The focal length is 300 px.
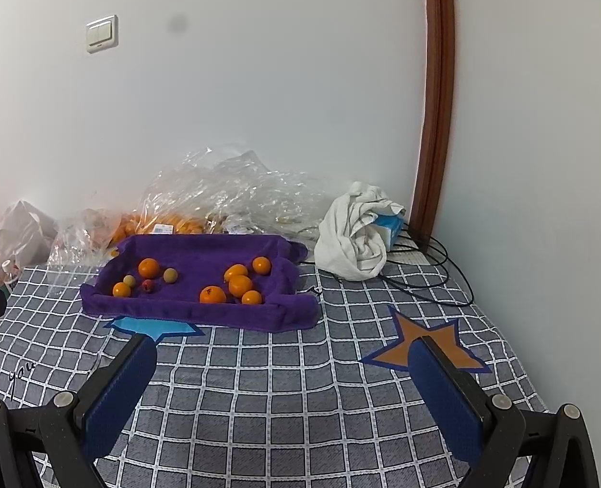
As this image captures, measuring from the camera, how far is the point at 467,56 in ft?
1.55

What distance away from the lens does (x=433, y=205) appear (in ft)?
2.35

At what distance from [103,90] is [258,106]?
0.39 metres

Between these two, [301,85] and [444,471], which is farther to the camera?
[301,85]

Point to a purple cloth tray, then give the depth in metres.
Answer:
(199, 311), 0.417 metres

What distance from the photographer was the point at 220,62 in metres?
0.55

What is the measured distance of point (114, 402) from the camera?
0.07 meters

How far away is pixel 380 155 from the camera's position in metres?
0.70

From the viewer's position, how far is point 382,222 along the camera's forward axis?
23.93 inches

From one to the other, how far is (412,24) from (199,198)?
67.5 centimetres

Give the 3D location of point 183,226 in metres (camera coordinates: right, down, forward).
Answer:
(-0.263, -0.042, 0.633)

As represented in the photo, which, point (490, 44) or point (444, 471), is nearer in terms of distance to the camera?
point (444, 471)

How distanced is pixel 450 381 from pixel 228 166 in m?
0.66

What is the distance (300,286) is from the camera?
0.51m

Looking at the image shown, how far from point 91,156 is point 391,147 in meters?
0.78

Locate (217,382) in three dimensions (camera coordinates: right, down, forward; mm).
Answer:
(-104, 177, 337)

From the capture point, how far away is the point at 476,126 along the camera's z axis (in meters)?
0.51

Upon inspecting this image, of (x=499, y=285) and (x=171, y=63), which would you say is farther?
(x=171, y=63)
